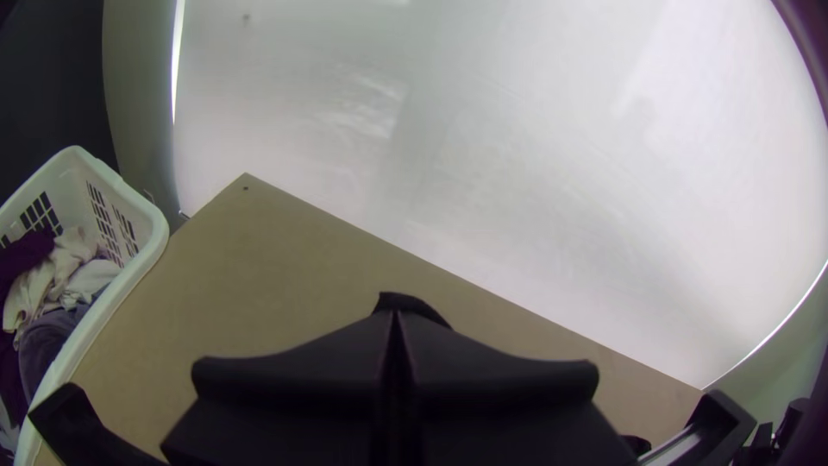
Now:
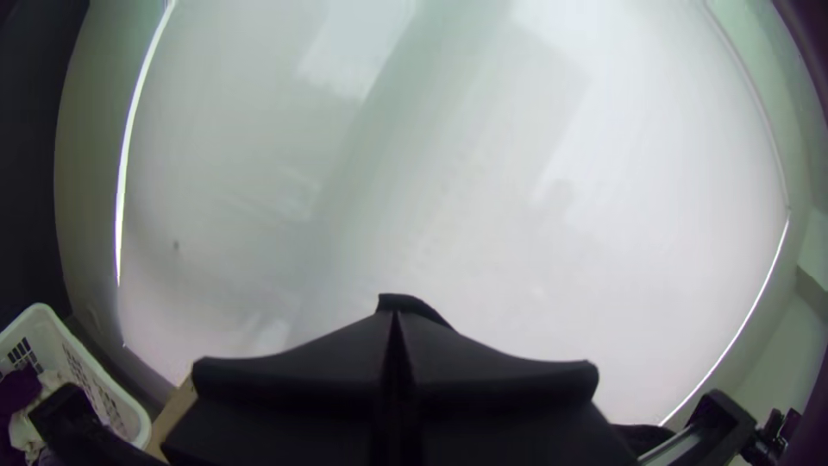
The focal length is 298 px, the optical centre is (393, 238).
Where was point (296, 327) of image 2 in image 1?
[404, 80]
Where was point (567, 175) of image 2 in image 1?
out of view
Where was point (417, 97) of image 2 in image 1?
out of view
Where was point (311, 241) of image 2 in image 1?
out of view
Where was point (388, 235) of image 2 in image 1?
out of view
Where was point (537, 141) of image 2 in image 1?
out of view
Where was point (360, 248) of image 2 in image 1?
out of view
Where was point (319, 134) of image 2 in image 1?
out of view
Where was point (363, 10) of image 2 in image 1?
out of view
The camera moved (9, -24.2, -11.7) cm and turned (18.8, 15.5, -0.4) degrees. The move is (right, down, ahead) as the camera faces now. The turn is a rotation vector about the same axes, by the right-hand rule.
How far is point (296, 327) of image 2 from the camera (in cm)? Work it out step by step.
Same point in image 1: (404, 80)
Lens distortion: too large to triangulate
Depth by eye ~ 50.1 cm
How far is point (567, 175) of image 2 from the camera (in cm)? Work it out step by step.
Same point in image 1: out of view, so can't triangulate
Depth by eye ~ 37.4 cm
